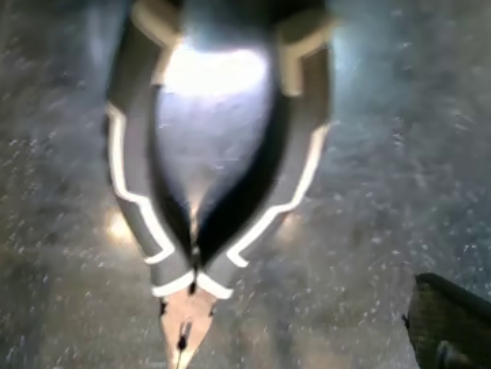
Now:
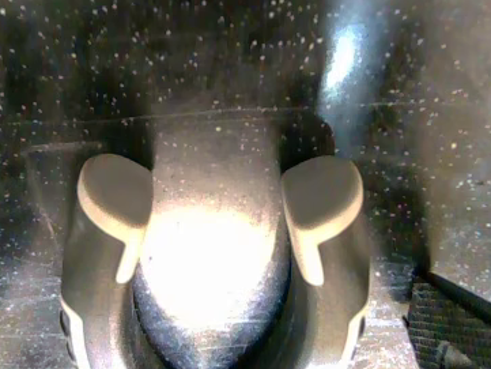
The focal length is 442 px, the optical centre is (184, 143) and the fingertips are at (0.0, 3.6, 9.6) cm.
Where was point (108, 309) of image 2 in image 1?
[143, 111]
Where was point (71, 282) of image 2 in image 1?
[118, 87]
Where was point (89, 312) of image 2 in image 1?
[129, 112]
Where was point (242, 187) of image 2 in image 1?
[245, 33]
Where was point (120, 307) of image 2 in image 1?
[149, 117]
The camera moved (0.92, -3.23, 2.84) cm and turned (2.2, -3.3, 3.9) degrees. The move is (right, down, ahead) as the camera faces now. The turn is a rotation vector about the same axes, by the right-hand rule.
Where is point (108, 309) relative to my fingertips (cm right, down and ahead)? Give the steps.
Same point in image 1: (143, 111)
Lens distortion: small
Without the rotation = (143, 111) rotated by (-2.2, 3.3, -3.9) degrees = (167, 130)
Shift in y = 130 − 309 = -179 px
Pixels from centre = 130 − 143 = -13 px
Depth = (focal length × move down − pixels from centre × move ahead) / shift = (442 × (-3.23) − (-13) × 2.84) / (-179) = (-1427.66 − (-36.92)) / (-179) = -1390.74 / (-179) = 7.8 cm
Right of the camera = (x − centre x) × depth / focal length = (108 − 184) × 7.8 / 442 = -1.3 cm
Down from the camera = (y − centre y) × depth / focal length = (309 − 143) × 7.8 / 442 = 2.9 cm
From the fingertips = (right, down, depth) − fingertips = (-1.3, 2.9, 7.8) − (0.0, 3.6, 9.6) = (-1.3, -0.7, -1.8) cm
If I closed now, would that point be between the fingertips? maybe
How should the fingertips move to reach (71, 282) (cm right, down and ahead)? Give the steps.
Same point in image 1: (118, 87)
Lens distortion: small
Without the rotation = (118, 87) rotated by (-2.2, 3.3, -3.9) degrees = (141, 108)
Shift in y = 108 − 282 = -174 px
Pixels from centre = 108 − 143 = -35 px
Depth = (focal length × move down − pixels from centre × move ahead) / shift = (442 × (-3.23) − (-35) × 2.84) / (-174) = (-1427.66 − (-99.4)) / (-174) = -1328.26 / (-174) = 7.6 cm
Right of the camera = (x − centre x) × depth / focal length = (71 − 184) × 7.6 / 442 = -1.9 cm
Down from the camera = (y − centre y) × depth / focal length = (282 − 143) × 7.6 / 442 = 2.4 cm
From the fingertips = (right, down, depth) − fingertips = (-1.9, 2.4, 7.6) − (0.0, 3.6, 9.6) = (-1.9, -1.2, -2.0) cm
If I closed now, would that point be between the fingertips? no
